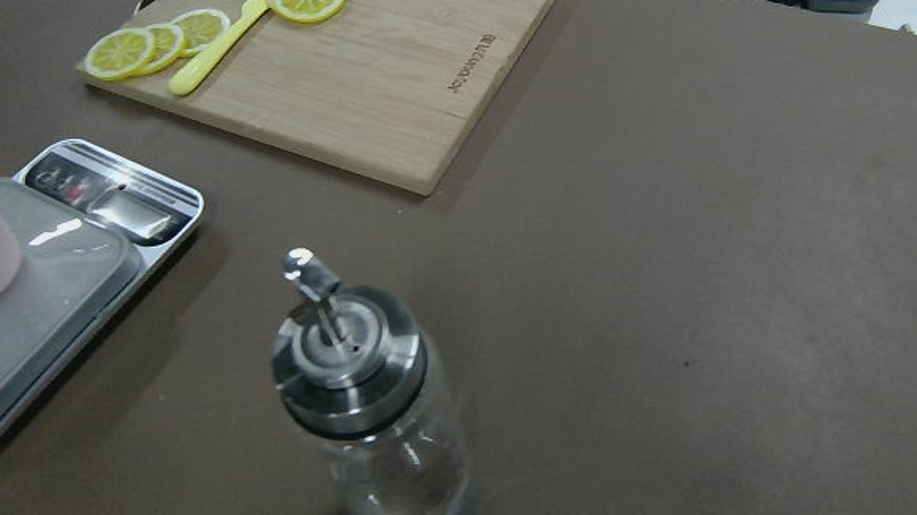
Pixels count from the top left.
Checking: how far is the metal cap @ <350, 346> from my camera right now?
about 24.3 cm

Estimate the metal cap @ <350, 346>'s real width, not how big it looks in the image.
about 5.2 cm

